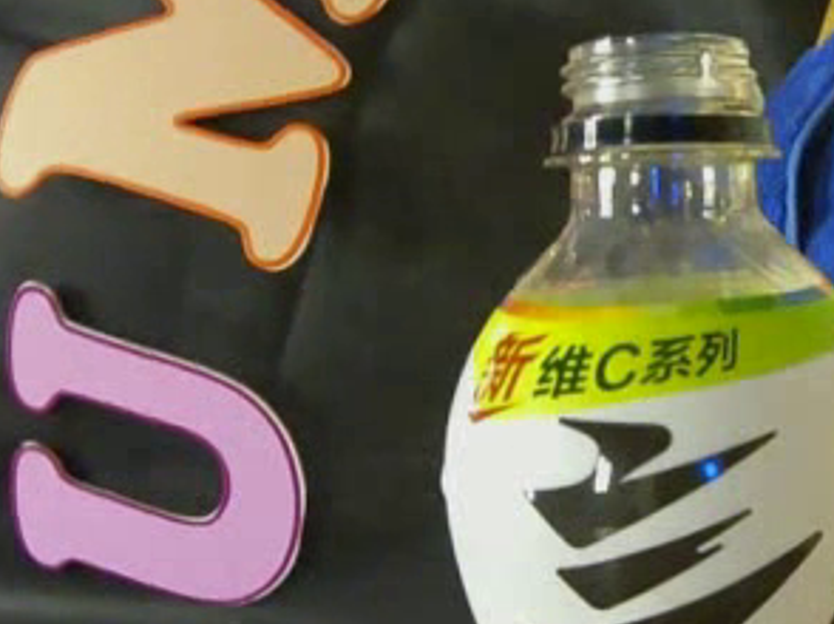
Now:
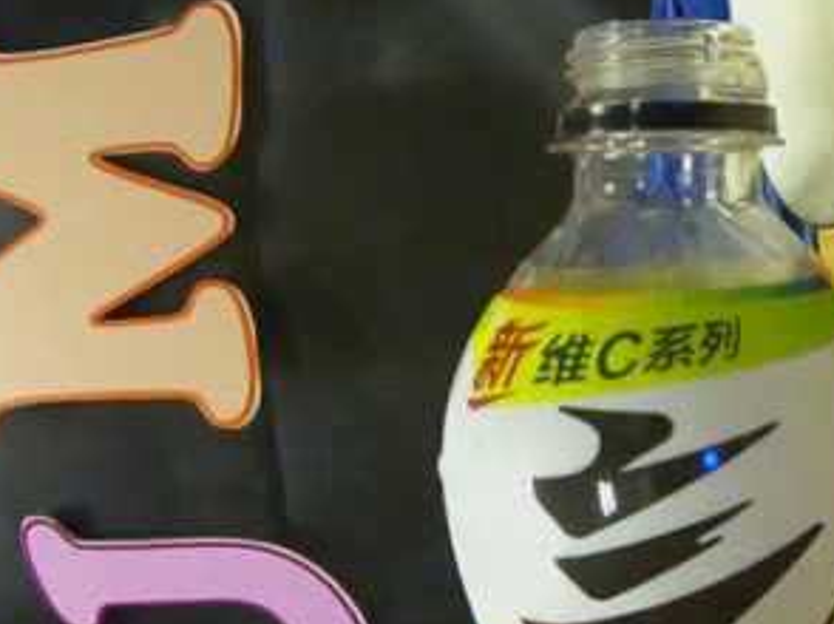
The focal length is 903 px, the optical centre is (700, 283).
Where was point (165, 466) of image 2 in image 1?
[184, 281]
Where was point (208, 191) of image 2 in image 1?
[336, 42]
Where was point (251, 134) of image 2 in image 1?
[397, 5]
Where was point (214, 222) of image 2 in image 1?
[329, 72]
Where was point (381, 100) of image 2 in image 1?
[529, 18]
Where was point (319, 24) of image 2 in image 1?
out of view
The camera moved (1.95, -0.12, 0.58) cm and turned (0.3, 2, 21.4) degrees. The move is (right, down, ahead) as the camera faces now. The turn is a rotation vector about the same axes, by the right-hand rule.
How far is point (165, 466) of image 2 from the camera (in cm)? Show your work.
Same point in image 1: (184, 281)
Lens distortion: too large to triangulate
Depth ≈ 62.6 cm
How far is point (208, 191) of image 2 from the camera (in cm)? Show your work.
Same point in image 1: (336, 42)
Lens distortion: too large to triangulate
Depth ≈ 62.1 cm
